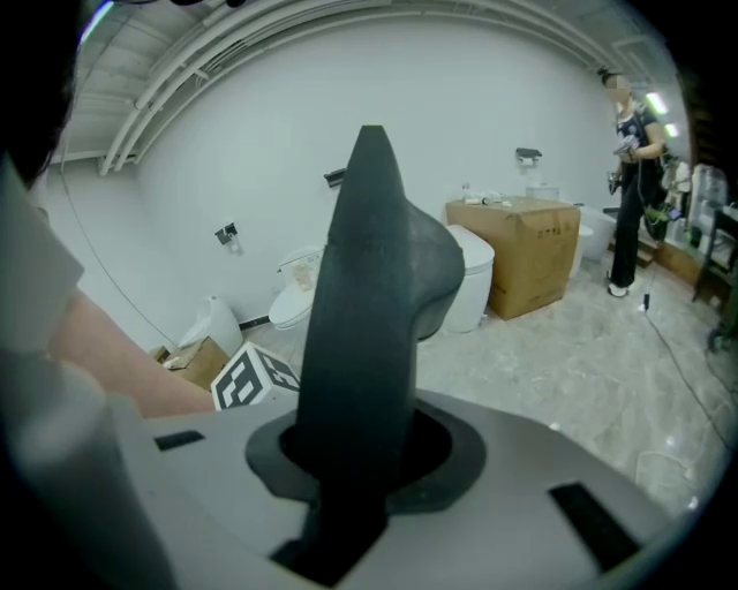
How far back from the lens is the black nozzle located at (362,323)?
=> Maybe 58mm.
Would the spot at (241,163) be more than 500mm from the camera in this shot? (Y/N)
=> Y.
Given the spot at (236,161) and the spot at (375,281), return the one farther from the camera.
=> I think the spot at (236,161).
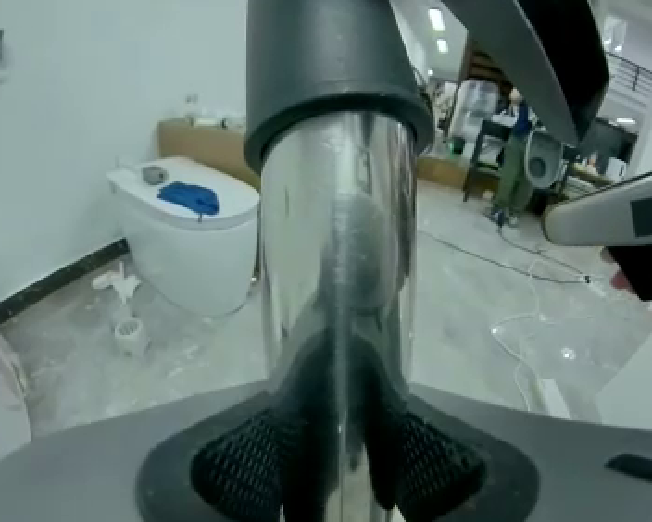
How far back from the lens is the spot at (475,58)?
=> Maybe 3426mm.
Would the spot at (95,91) be more than 520mm from the camera in this shot? (Y/N)
=> Y.
Given the spot at (471,211) and the spot at (110,152), return the one farther from the camera.
=> I think the spot at (471,211).
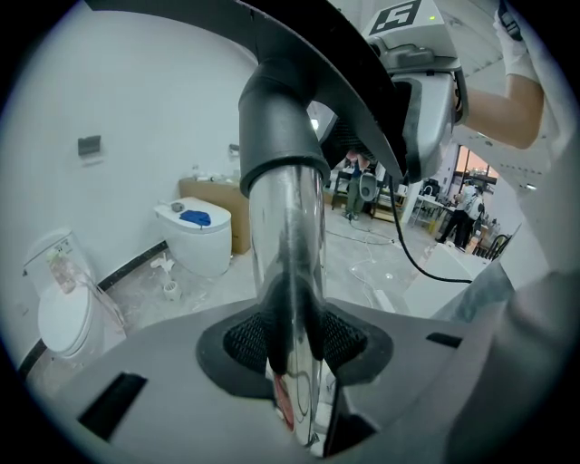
How far back from the lens is the spot at (246,237)?
=> Maybe 1227mm.
Would the spot at (210,157) be more than 700mm from the camera in this shot? (Y/N)
=> Y.
Given the spot at (207,250) and the spot at (396,261), return the one farther from the camera.
=> I think the spot at (396,261).
